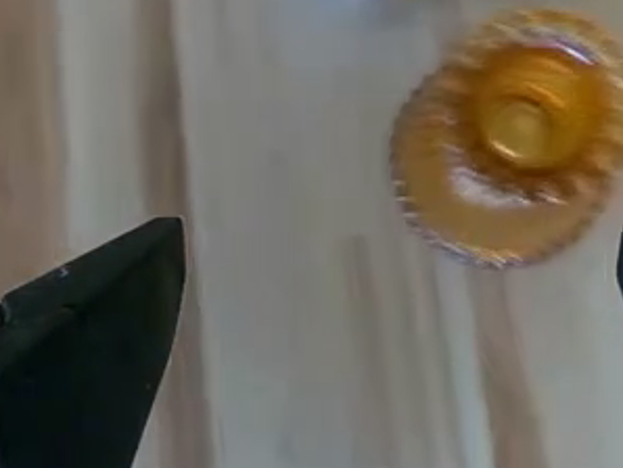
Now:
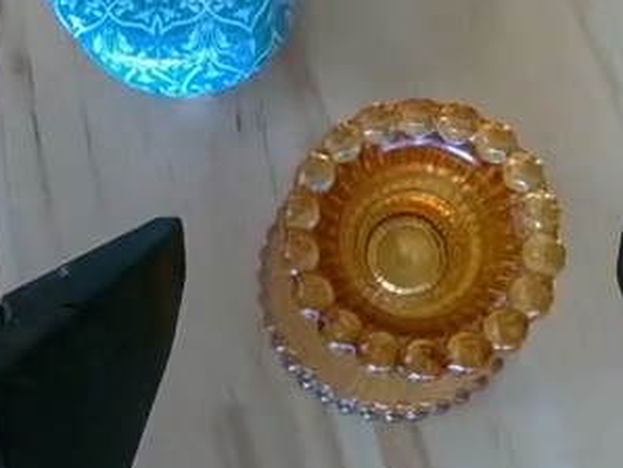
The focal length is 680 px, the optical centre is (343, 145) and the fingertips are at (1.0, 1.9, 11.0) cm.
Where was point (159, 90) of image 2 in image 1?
out of view
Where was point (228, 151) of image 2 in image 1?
[379, 38]
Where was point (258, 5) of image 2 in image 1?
out of view
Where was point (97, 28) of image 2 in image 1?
out of view
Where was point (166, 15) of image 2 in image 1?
out of view
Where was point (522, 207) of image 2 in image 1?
[617, 97]
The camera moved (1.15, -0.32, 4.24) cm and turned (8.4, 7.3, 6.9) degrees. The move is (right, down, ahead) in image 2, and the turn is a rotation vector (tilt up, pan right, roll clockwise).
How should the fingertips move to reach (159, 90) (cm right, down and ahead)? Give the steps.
Match in image 1: out of view, so can't triangulate
Estimated depth: about 16.7 cm
Right of the camera = (x - centre x) * depth / focal length = (159 - 343) * 16.7 / 680 = -4.5 cm
Down from the camera = (y - centre y) * depth / focal length = (90 - 145) * 16.7 / 680 = -1.4 cm
Offset = (right, down, depth) - fingertips = (-4.5, -1.4, 16.7) - (1.0, 1.9, 11.0) = (-5.5, -3.3, 5.7) cm
Between the fingers? no
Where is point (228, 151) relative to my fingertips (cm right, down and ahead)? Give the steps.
Match in image 1: (379, 38)
Lens distortion: small
With the camera's turn undone = (379, 38) rotated by (-8.4, -7.3, -6.9) degrees = (285, 140)
Parallax in x = 285 - 228 = 57 px
Pixels from centre = 285 - 343 = -58 px
Depth = (focal length * move right - pixels from centre * move ahead) / parallax = (680 * 1.15 - (-58) * 4.24) / 57 = (782 - (-245.92)) / 57 = 1027.92 / 57 = 18.0 cm
Right of the camera = (x - centre x) * depth / focal length = (228 - 343) * 18.0 / 680 = -3.0 cm
Down from the camera = (y - centre y) * depth / focal length = (151 - 145) * 18.0 / 680 = 0.2 cm
Offset = (right, down, depth) - fingertips = (-3.0, 0.2, 18.0) - (1.0, 1.9, 11.0) = (-4.0, -1.7, 7.0) cm
Between the fingers? no
